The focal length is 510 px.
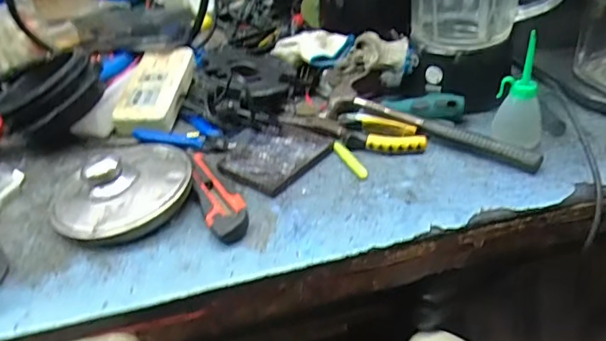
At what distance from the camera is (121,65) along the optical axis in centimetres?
75.5

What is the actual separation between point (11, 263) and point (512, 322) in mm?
762

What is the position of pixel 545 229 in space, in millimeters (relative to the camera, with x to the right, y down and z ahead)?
(239, 58, 502)

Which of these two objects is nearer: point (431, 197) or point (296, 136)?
point (431, 197)

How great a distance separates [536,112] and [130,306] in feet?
1.436

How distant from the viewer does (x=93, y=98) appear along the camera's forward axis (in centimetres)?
61.0

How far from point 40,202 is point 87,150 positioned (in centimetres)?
9.6

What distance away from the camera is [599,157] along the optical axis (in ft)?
1.754

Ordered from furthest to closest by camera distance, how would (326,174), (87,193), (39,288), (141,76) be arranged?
(141,76)
(326,174)
(87,193)
(39,288)

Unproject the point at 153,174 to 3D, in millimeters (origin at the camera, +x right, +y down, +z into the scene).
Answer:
(-149, 4, 506)

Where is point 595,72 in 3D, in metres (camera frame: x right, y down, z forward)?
(0.375, -0.125, 0.653)

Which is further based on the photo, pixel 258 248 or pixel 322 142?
pixel 322 142

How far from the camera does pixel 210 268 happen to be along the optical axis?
1.427 ft

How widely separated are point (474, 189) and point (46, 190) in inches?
17.47

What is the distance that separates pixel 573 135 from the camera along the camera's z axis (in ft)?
1.900

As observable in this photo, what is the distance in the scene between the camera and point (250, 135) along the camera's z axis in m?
0.583

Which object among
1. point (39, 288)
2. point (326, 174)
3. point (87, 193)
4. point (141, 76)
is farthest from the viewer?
point (141, 76)

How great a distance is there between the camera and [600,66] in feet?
2.168

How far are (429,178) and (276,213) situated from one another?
16.2 cm

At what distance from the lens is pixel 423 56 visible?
614 mm

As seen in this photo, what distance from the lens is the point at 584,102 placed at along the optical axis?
23.85 inches

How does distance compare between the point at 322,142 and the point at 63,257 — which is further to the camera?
the point at 322,142

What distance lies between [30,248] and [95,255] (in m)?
0.070
